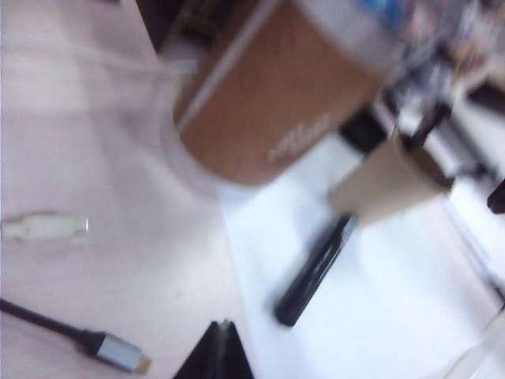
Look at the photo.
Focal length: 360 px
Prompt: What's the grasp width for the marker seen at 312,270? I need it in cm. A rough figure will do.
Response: 2

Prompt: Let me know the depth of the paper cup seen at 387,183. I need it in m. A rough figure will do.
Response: 0.31

